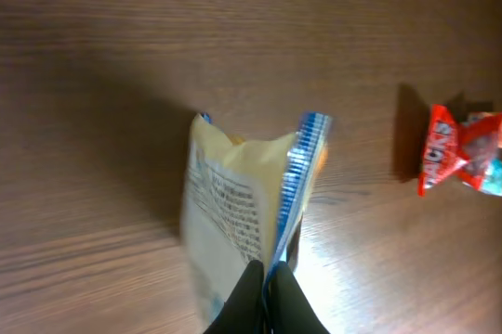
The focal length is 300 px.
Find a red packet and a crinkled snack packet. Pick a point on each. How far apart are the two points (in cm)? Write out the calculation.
Red packet: at (442, 161), depth ≈ 37.7 cm
Crinkled snack packet: at (241, 204), depth ≈ 12.7 cm
Difference in the image plane ≈ 23.4 cm
Depth difference = 37.7 − 12.7 = 25.0 cm
Distance = √(difference in the image plane² + depth difference²) = √(23.4² + 25.0²) = 34.2 cm
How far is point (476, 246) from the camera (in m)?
0.504
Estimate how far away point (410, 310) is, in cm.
44.4
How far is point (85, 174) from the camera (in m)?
0.242
